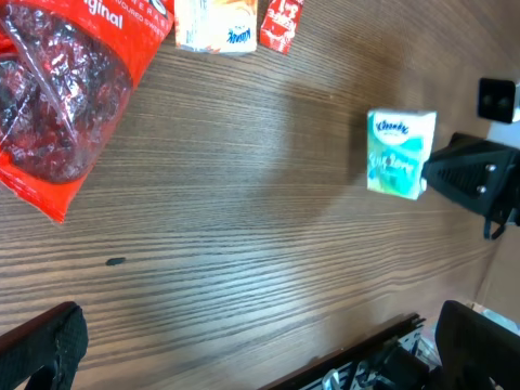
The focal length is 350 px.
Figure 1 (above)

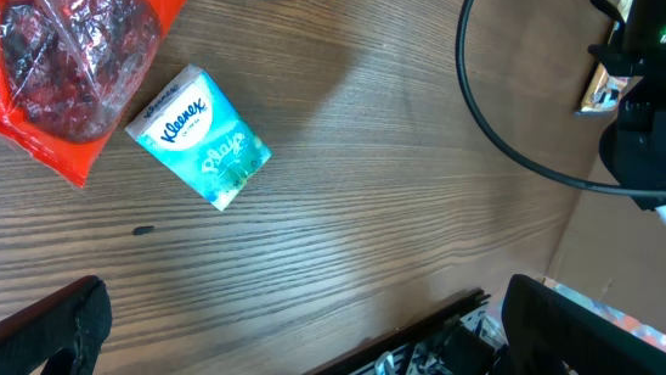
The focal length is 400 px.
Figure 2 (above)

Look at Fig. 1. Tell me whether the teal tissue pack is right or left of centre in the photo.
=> right
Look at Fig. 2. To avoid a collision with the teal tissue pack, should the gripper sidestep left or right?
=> right
